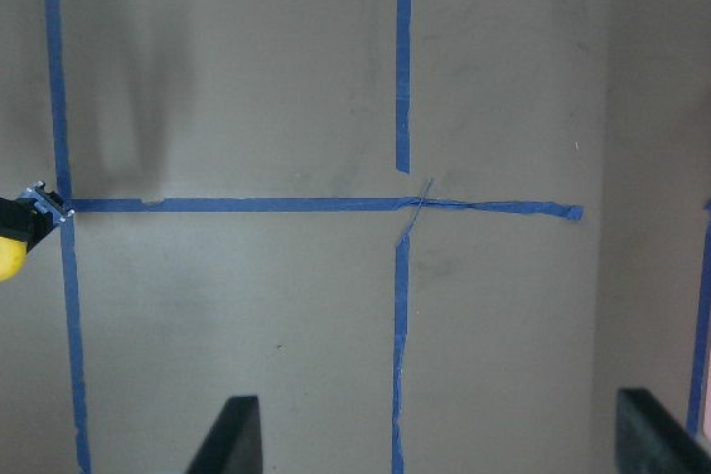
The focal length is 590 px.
The planar move that aligns the end effector with the yellow cap is 240 mm to the left and 3 mm up.
The forward distance from the fingertips along the tool axis to the yellow cap is 181 mm.
